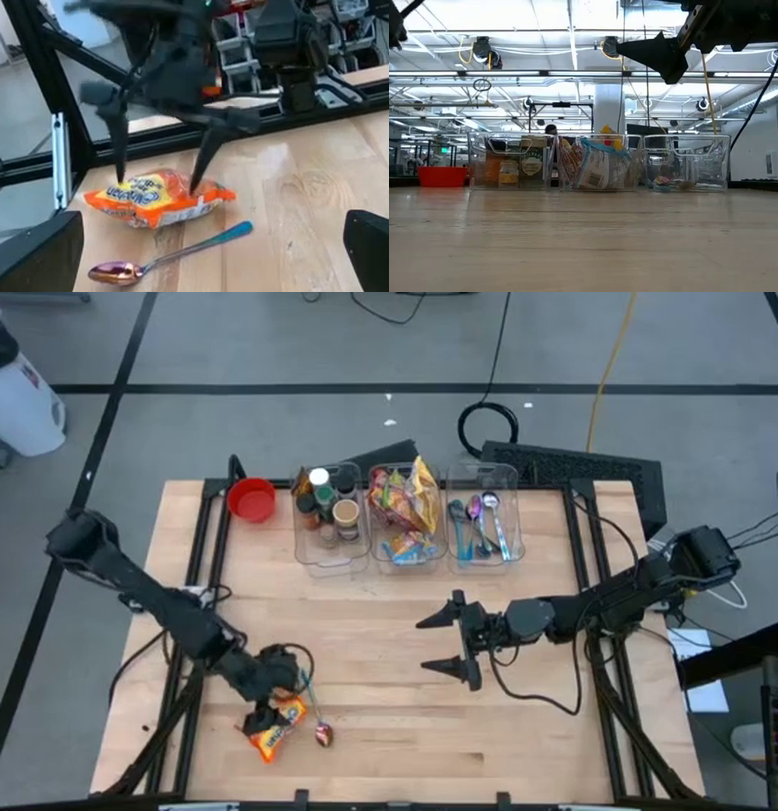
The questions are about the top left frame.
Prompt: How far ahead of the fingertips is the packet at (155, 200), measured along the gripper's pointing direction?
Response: 26.4 cm

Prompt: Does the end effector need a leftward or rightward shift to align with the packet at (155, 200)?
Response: Left

